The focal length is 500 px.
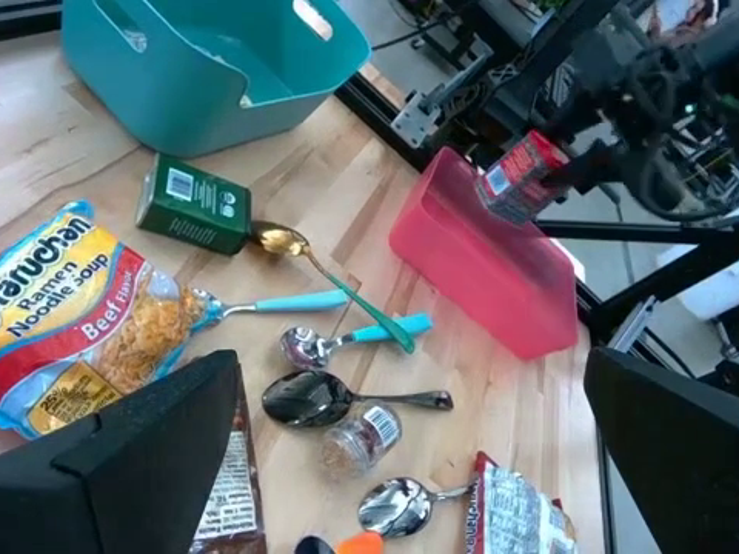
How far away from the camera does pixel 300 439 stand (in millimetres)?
364

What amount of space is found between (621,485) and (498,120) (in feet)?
1.54

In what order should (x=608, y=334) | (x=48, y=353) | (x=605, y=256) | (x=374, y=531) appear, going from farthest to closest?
(x=605, y=256) → (x=608, y=334) → (x=374, y=531) → (x=48, y=353)

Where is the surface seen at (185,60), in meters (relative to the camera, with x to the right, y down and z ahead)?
(-0.130, -0.152, 0.351)

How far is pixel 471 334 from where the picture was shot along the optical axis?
578 millimetres

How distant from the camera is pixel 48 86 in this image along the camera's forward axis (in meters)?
0.40

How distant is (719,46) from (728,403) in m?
0.42

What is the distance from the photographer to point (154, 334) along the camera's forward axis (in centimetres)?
30.3

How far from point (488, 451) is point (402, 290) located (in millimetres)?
185

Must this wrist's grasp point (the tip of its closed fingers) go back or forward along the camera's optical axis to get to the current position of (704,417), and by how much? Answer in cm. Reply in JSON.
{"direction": "back", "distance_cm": 3.5}

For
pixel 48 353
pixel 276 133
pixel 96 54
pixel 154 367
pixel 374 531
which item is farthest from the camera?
pixel 276 133

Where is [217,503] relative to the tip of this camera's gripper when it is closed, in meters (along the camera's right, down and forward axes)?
(-0.102, 0.117, 0.189)

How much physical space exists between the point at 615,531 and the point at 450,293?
0.31 metres

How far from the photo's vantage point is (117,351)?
0.28 meters

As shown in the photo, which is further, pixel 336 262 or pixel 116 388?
pixel 336 262

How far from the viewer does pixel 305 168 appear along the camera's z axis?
1.835 feet

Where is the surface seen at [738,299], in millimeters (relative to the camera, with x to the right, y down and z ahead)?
(3153, 192, 4225)

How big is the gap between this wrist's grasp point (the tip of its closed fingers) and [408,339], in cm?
37.3

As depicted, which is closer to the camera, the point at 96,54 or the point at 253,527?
the point at 253,527

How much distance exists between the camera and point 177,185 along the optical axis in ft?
1.26

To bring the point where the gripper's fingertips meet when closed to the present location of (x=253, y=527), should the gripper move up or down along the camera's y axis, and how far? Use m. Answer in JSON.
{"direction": "down", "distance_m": 0.135}

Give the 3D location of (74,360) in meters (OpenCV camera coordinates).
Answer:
(-0.157, 0.045, 0.263)

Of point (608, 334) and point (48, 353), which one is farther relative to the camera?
point (608, 334)

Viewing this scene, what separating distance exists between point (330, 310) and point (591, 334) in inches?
20.26

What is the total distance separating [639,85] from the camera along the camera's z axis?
384mm

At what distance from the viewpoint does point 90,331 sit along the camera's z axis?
0.897 ft

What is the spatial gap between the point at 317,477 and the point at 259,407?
0.217ft
